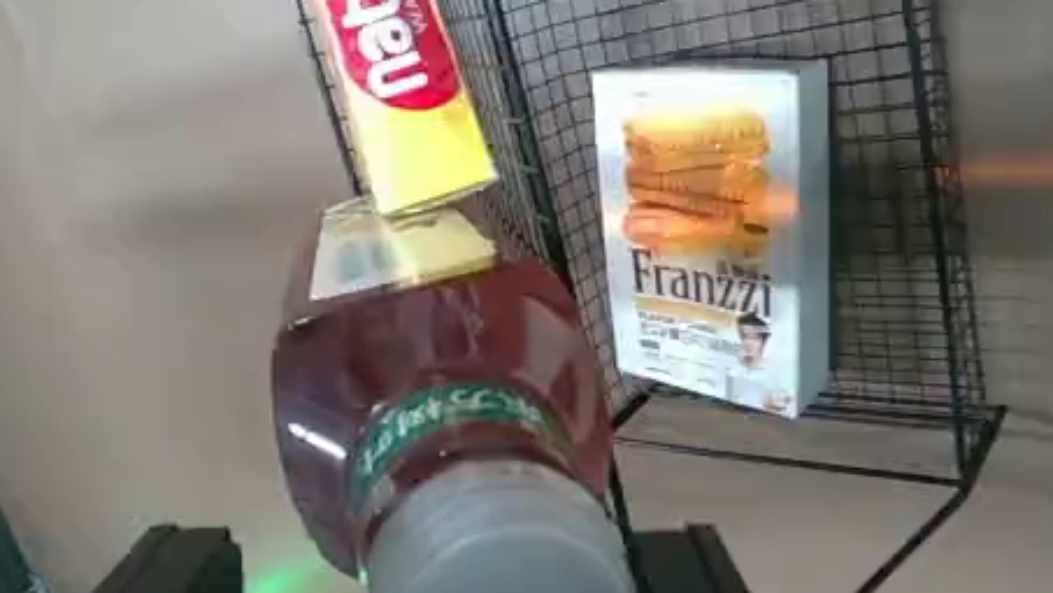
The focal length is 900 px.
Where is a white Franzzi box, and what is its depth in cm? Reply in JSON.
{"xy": [712, 149], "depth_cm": 38.6}
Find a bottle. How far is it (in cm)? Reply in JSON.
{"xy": [454, 563], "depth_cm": 11.9}
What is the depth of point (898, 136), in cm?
38.2
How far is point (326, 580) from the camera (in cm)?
87.6
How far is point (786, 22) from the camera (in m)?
0.391
